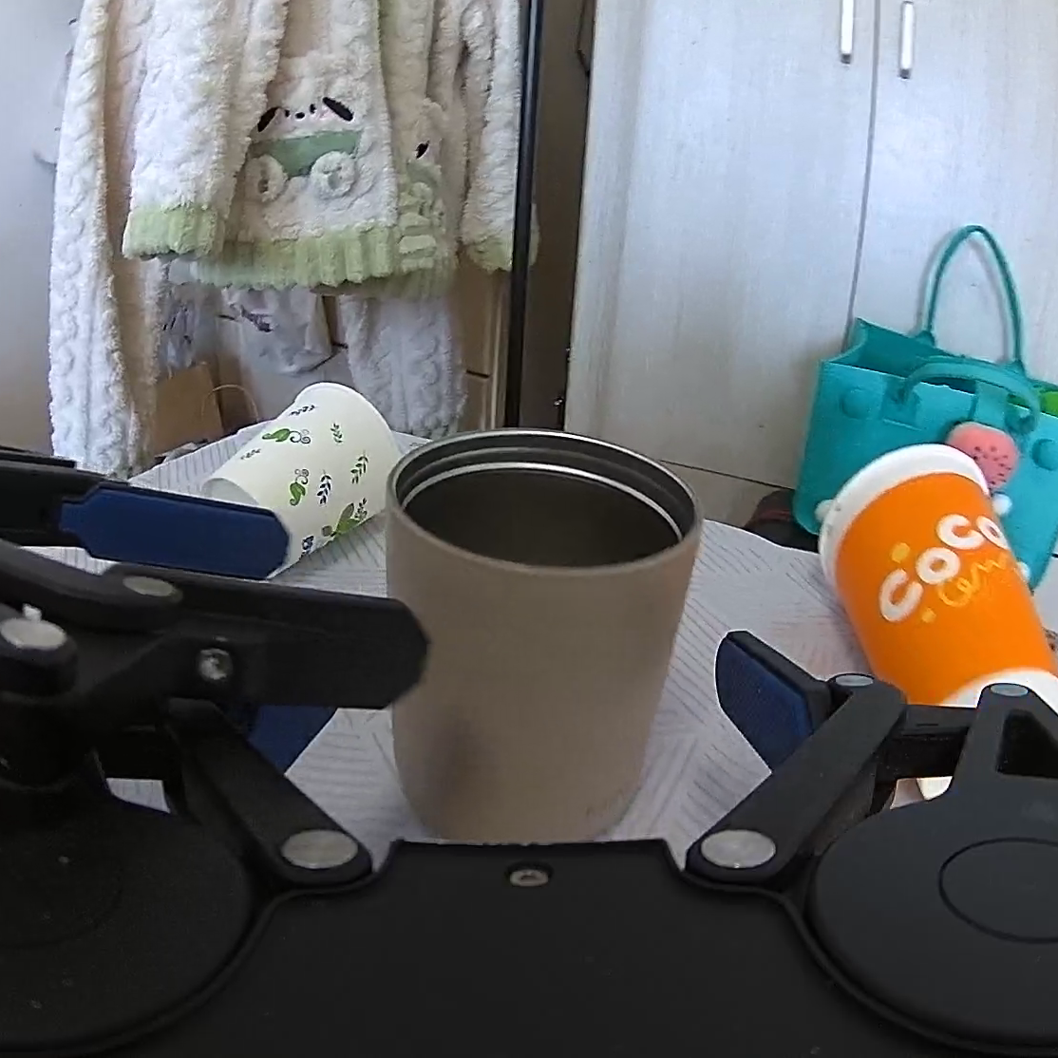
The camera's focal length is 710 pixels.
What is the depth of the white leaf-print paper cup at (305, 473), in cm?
32.9
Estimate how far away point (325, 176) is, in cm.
63.4
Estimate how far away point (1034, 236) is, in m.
0.641
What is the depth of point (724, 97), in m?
0.741
